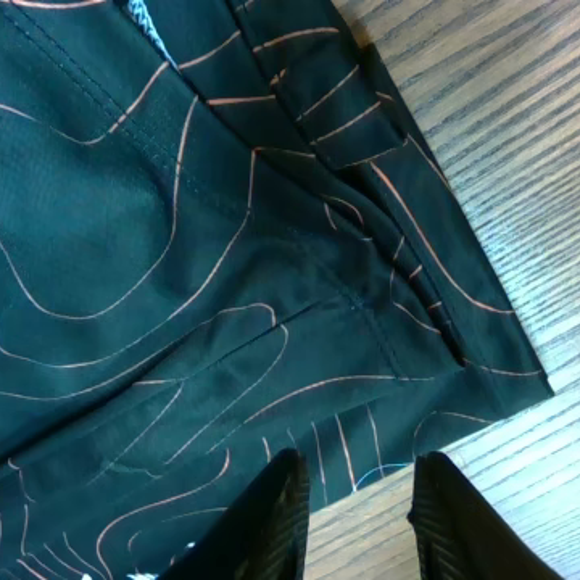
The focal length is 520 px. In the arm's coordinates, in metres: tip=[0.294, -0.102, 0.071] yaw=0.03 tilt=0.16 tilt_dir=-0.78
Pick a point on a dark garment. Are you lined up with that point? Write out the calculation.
Dark garment: pixel (176, 289)
Spot straight below the gripper: (333, 283)
Offset right in the picture: about -0.046 m
Offset up in the picture: about -0.001 m
Picture right, in the arm's axes = (cos(yaw), sin(yaw)) = (cos(0.03), sin(0.03)) = (1.000, 0.030)
Picture up, in the arm's axes = (-sin(yaw), cos(yaw)) = (-0.030, 1.000)
Move = offset right * picture right + offset up * picture up = -0.046 * (1.000, 0.030) + (-0.001) * (-0.030, 1.000) = (-0.046, -0.002) m
New position = tip + move = (0.294, -0.102) + (-0.046, -0.002) = (0.248, -0.104) m
Distance to move = sqrt((-0.046)^2 + (-0.002)^2) = 0.046 m
Lined up (within 0.02 m)? 0.046 >= 0.02, so no
